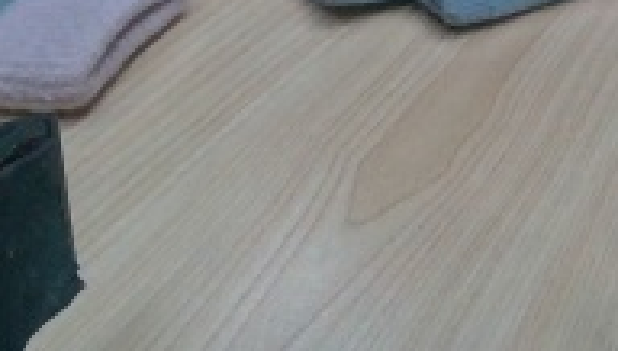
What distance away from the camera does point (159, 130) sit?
0.215 metres

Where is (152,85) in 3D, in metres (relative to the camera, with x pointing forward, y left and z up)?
(0.234, 0.052, 0.030)

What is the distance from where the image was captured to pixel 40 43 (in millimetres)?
226

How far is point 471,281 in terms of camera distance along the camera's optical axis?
0.537 feet

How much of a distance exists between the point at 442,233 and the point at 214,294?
58 millimetres

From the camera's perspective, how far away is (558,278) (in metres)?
0.163

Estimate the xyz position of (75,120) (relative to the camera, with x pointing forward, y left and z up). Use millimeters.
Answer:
(221, 72, 17)

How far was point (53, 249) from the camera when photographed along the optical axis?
93mm

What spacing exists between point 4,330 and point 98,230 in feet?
0.340

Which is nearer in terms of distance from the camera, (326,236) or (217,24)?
(326,236)

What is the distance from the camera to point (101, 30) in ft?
0.751

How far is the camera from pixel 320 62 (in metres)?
0.238

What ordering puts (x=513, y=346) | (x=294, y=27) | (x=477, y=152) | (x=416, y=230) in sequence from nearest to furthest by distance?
(x=513, y=346) < (x=416, y=230) < (x=477, y=152) < (x=294, y=27)

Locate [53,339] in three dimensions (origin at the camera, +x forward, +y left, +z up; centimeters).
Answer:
(16.0, 5.6, -3.6)

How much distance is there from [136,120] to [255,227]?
6.2 centimetres

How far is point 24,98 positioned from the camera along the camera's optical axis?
0.718 ft

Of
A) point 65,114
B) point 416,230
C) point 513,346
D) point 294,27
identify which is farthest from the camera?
point 294,27

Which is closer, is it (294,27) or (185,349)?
(185,349)

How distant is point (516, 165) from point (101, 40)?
135 mm

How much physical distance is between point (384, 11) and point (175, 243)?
131mm

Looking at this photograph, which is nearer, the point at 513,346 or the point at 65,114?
the point at 513,346

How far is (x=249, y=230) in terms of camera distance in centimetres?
18.1

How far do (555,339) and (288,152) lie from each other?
3.51 inches
